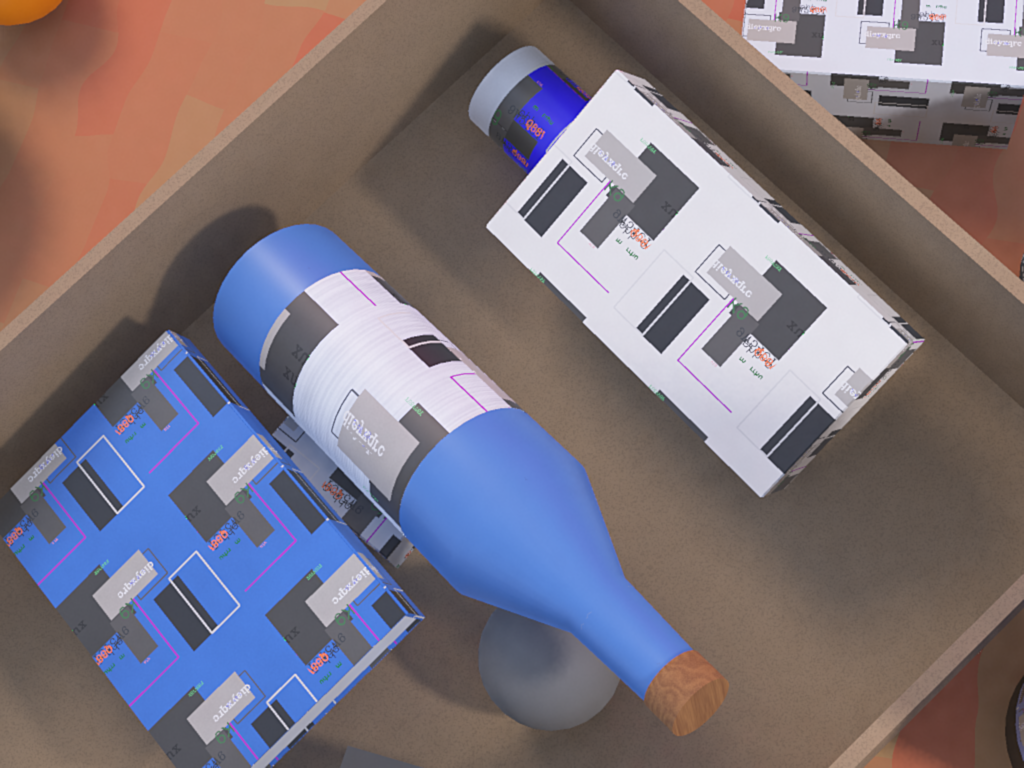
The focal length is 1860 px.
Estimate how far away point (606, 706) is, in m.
0.879
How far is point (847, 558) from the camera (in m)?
0.883
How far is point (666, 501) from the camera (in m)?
0.902
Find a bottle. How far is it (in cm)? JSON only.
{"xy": [449, 458], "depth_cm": 77.9}
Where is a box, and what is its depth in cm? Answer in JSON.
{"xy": [702, 283], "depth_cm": 84.2}
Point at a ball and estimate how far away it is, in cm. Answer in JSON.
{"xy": [541, 673], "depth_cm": 82.3}
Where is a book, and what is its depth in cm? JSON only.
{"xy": [202, 565], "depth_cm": 84.7}
